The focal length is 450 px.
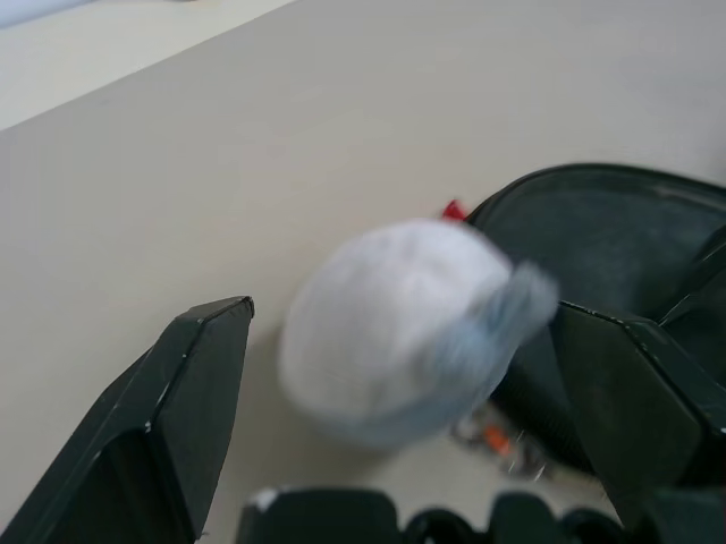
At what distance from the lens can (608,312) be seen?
8.3 centimetres

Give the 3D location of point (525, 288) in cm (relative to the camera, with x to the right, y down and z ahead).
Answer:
(3.3, 0.3, 9.1)

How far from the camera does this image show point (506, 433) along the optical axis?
172 mm

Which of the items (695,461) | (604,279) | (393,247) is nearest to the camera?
(695,461)

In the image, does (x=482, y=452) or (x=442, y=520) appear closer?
(x=442, y=520)

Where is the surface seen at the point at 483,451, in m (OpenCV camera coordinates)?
(0.046, 0.068, 0.169)

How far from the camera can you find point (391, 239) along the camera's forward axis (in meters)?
0.13

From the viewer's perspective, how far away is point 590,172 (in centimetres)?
25.2

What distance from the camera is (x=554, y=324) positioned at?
9.5 cm

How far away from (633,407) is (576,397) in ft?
0.05

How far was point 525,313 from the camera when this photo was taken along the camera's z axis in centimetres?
9.2

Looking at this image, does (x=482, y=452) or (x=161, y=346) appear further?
(x=482, y=452)

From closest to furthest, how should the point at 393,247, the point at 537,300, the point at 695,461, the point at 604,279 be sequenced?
the point at 695,461 < the point at 537,300 < the point at 393,247 < the point at 604,279

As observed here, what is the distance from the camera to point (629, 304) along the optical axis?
195 millimetres

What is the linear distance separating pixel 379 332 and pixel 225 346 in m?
0.04

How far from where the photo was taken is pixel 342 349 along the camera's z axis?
0.12m

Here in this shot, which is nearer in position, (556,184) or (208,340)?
(208,340)

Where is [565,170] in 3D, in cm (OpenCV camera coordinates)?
(11.5, -5.8, 25.1)

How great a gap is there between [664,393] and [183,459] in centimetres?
7.1

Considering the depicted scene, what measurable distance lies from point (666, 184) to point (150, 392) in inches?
11.08

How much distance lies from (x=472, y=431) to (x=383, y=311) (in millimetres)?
89

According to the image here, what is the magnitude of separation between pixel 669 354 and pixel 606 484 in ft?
0.09

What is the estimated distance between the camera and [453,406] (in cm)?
11.0
